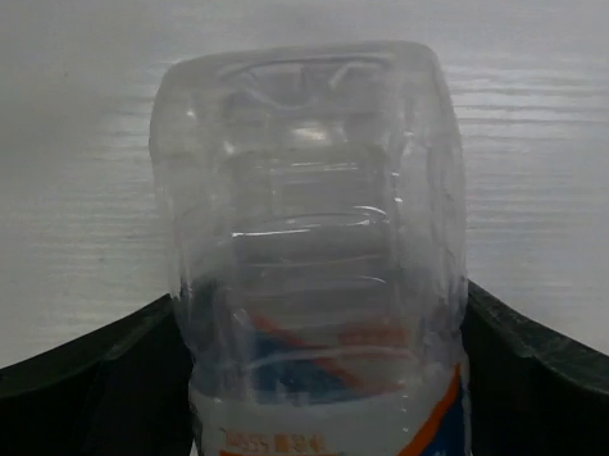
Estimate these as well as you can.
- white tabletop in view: Yes
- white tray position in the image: Not visible
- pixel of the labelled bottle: (316, 240)
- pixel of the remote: Not in view
